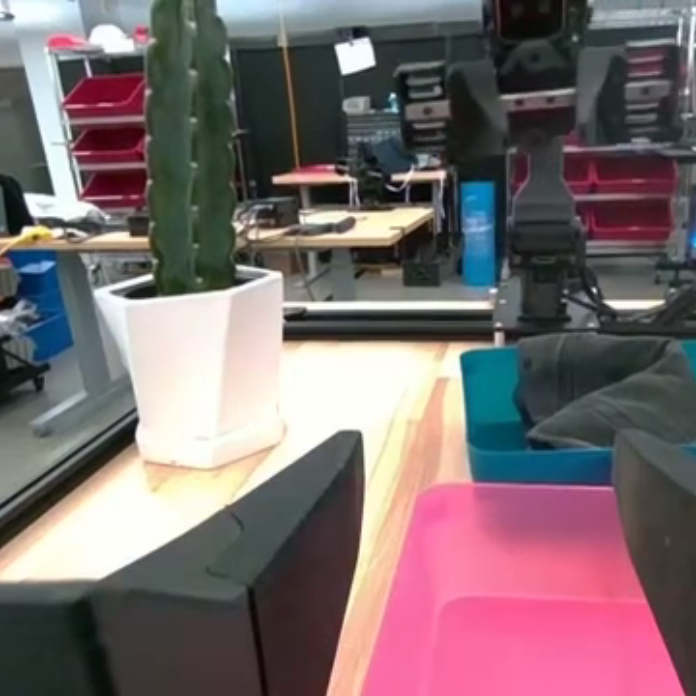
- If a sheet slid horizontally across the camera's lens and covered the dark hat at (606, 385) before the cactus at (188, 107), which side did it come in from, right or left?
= right
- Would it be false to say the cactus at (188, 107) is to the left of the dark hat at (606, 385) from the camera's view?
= no
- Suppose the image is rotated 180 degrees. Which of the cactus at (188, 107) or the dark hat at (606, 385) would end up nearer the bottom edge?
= the cactus
